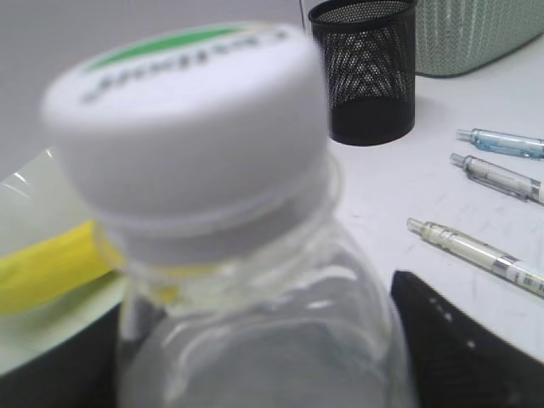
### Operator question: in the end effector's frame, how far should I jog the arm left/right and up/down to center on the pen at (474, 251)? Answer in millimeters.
Right by 105 mm; down by 38 mm.

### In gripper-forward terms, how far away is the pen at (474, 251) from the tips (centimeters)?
9.6 cm.

